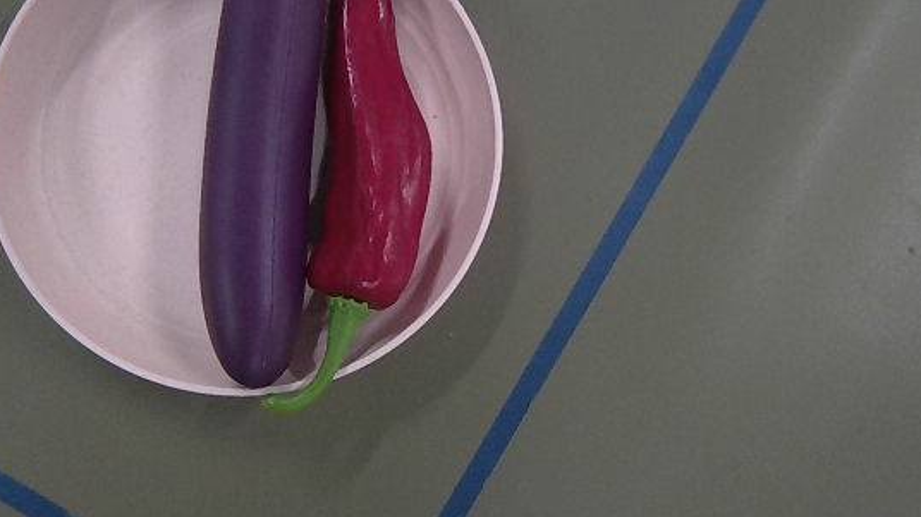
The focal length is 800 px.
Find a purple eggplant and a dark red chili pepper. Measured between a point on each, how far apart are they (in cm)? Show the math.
Purple eggplant: pixel (256, 184), depth ≈ 29.1 cm
Dark red chili pepper: pixel (378, 134), depth ≈ 30.3 cm
Difference in the image plane ≈ 4.7 cm
Depth difference = 30.3 - 29.1 = 1.2 cm
Straight-line distance = √(difference in the image plane² + depth difference²) = √(4.7² + 1.2²) = 4.9 cm
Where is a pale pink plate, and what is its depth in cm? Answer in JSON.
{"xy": [95, 107], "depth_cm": 32.8}
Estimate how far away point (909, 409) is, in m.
0.353
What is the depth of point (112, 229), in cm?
32.7
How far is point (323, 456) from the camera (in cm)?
33.3
